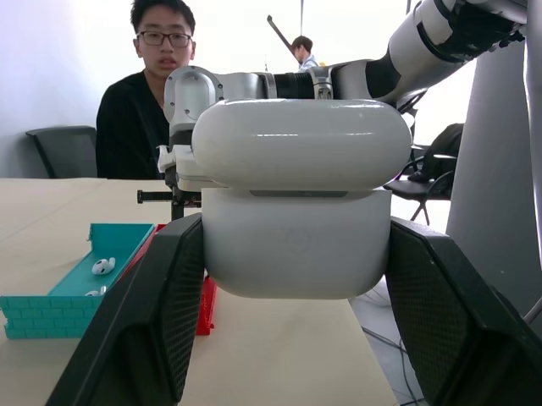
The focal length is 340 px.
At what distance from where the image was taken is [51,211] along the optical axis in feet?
1.993

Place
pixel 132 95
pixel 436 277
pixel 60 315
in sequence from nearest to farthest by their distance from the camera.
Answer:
pixel 436 277, pixel 60 315, pixel 132 95

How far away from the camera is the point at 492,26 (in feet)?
0.820

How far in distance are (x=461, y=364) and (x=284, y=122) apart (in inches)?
2.35

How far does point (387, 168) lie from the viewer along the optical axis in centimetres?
7.8

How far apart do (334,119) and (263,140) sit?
1.7 cm

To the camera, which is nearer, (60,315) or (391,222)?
(391,222)

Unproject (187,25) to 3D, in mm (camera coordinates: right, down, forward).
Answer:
(-223, -484, 897)

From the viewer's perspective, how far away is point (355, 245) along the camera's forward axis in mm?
84

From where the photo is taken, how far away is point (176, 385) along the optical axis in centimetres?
6.8

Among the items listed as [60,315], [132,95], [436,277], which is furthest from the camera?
[132,95]

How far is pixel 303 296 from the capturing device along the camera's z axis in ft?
0.291

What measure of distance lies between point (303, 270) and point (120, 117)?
94.6 cm

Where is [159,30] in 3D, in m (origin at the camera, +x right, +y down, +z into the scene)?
(-0.292, -0.461, 0.874)

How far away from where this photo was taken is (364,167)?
0.076 m

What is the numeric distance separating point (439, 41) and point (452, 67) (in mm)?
34

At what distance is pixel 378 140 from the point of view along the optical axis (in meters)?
0.075

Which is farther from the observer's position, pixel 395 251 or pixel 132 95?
pixel 132 95

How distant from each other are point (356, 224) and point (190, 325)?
4.7cm

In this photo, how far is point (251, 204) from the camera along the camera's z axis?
0.084 m

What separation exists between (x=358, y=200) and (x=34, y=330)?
30.5 cm

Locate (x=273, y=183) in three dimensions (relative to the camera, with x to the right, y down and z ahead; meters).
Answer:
(0.001, -0.005, 0.080)

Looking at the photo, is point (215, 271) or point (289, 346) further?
point (289, 346)
